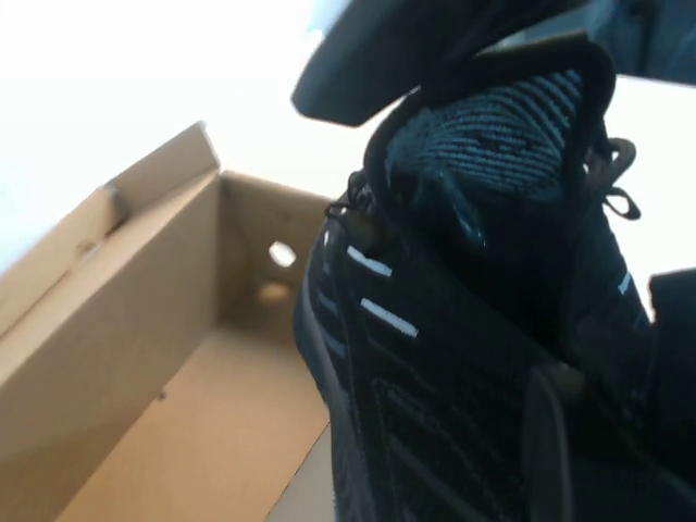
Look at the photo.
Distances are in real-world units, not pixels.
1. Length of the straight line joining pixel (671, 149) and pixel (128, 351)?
I get 54.3 centimetres.
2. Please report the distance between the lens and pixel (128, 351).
Roughly 52.1 centimetres.
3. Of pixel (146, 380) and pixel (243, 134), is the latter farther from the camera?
Yes
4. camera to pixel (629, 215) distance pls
It's 60.1 centimetres away.
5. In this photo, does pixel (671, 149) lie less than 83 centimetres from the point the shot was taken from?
Yes
